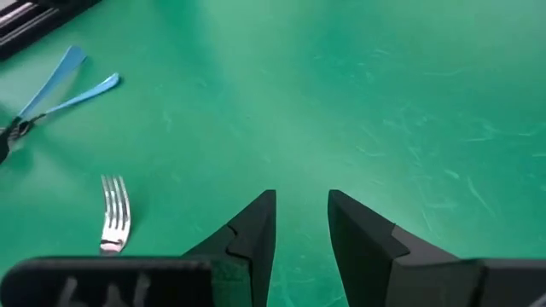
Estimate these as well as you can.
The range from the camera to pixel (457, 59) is 0.227 m.
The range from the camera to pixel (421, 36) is 0.247 m.
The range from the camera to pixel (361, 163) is 0.206 m.
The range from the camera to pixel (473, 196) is 0.178 m.
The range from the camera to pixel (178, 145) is 0.254 m.
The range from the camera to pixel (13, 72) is 0.384 m.
